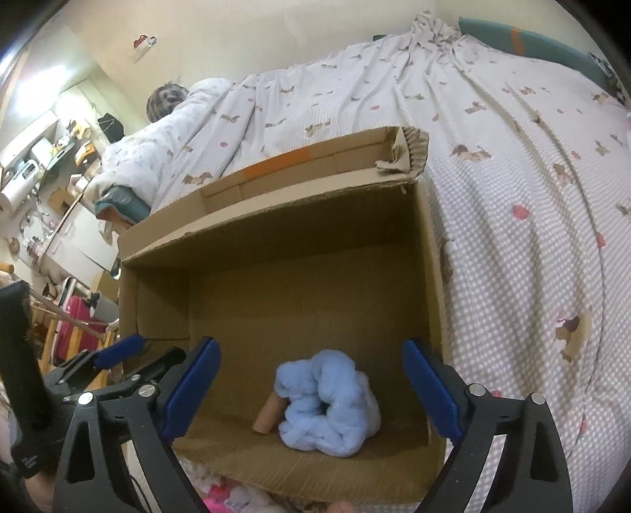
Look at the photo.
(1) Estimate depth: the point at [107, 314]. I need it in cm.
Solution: 129.0 cm
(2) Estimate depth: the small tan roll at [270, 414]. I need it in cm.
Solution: 20.0 cm
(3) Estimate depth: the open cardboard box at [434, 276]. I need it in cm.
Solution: 10.4 cm
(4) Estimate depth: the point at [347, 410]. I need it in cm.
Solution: 15.1 cm
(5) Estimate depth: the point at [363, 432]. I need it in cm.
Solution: 14.7 cm
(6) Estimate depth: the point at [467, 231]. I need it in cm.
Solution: 22.0 cm
